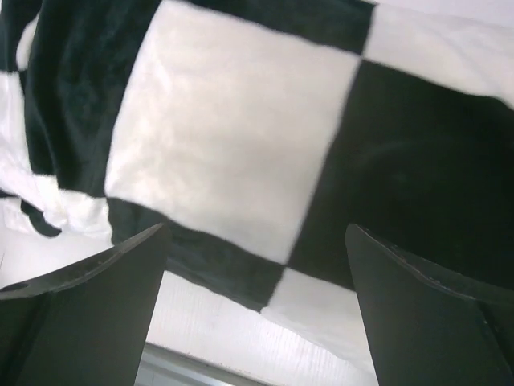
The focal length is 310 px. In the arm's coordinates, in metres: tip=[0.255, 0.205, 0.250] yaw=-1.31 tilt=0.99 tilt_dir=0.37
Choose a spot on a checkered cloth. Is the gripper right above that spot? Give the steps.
Checkered cloth: pixel (259, 126)
Where the gripper would land: (273, 232)
Gap right in the picture: about -0.007 m
Gap up in the picture: about 0.071 m
Picture right, in the arm's axes = (cos(yaw), sin(yaw)) = (cos(-1.31), sin(-1.31)) = (0.258, -0.966)
Picture up, in the arm's axes = (-sin(yaw), cos(yaw)) = (0.966, 0.258)
Move = gap right * picture right + gap up * picture up = -0.007 * (0.258, -0.966) + 0.071 * (0.966, 0.258) = (0.067, 0.025) m
Target = tip + move = (0.255, 0.205) + (0.067, 0.025) = (0.322, 0.230) m
Length of the move = sqrt(0.067^2 + 0.025^2) = 0.072 m
Lined up (within 0.02 m)? 0.072 >= 0.02, so no
